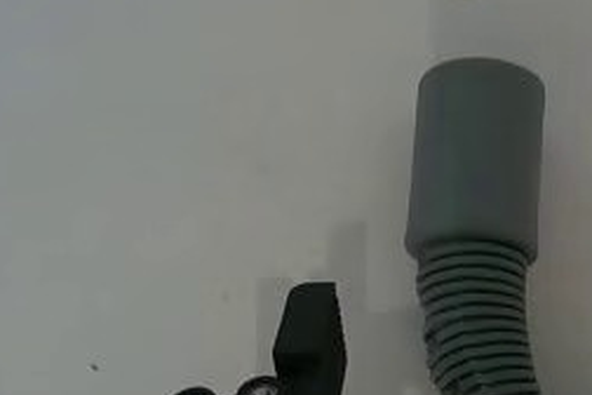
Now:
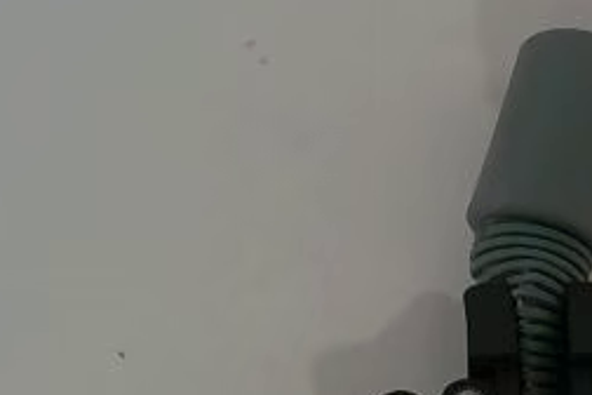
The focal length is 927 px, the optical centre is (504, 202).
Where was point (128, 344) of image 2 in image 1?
[96, 357]
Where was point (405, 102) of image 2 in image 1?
[358, 125]
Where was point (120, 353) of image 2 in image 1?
[89, 366]
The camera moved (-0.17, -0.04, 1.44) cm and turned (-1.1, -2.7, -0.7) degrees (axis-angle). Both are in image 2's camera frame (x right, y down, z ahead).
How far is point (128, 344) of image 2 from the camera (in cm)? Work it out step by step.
Match in image 1: (96, 357)
Lens distortion: small
Corrected for the turn = (96, 357) rotated by (1.1, 2.7, 0.7) degrees = (147, 331)
Shift in x = 147 - 128 = 19 px
Pixels from centre = 147 - 504 = -357 px
Depth = (focal length * move right - pixels from centre * move ahead) / shift = (927 * (-0.17) - (-357) * 1.44) / 19 = (-157.59 - (-514.08)) / 19 = 356.49 / 19 = 18.8 cm
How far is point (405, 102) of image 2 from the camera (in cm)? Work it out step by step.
Match in image 1: (358, 125)
Lens distortion: small
Corrected for the turn = (358, 125) rotated by (1.1, 2.7, 0.7) degrees = (403, 106)
Shift in y = 106 - 102 = 4 px, too small to triangulate
Estimated depth ≈ 20.2 cm
